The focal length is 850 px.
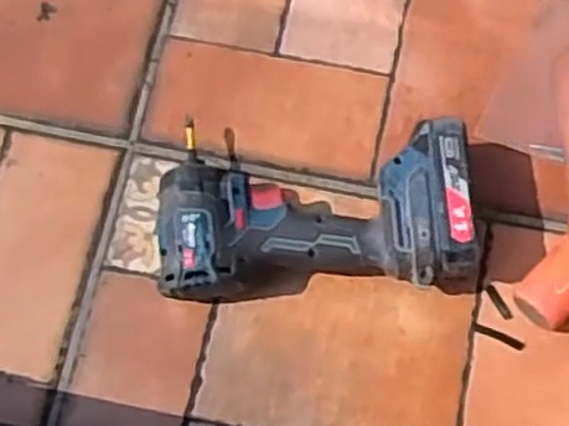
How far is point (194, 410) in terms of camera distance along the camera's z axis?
62.1cm

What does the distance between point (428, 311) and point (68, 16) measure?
38.3cm

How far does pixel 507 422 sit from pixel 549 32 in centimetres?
31.2

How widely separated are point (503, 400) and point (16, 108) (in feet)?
1.46

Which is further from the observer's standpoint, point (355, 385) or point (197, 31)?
point (197, 31)

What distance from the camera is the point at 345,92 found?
0.68 metres

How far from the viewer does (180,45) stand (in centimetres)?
70.4

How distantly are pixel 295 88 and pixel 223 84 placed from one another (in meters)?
0.06

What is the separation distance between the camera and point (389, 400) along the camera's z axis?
616 mm

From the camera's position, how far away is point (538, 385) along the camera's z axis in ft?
2.01

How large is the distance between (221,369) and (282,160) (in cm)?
17.0

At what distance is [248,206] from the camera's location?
24.25 inches

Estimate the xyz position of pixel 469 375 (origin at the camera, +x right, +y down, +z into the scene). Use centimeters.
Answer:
(13.6, 12.0, 61.7)

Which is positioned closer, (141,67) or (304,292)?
(304,292)

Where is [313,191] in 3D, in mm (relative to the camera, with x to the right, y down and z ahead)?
(22, -17, 662)

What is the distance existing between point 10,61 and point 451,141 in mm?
369

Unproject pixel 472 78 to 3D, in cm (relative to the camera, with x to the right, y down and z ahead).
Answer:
(15.2, -10.9, 67.9)

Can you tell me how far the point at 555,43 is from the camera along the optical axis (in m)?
0.68

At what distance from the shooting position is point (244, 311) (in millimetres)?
637

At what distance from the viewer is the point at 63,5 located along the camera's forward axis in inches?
28.26
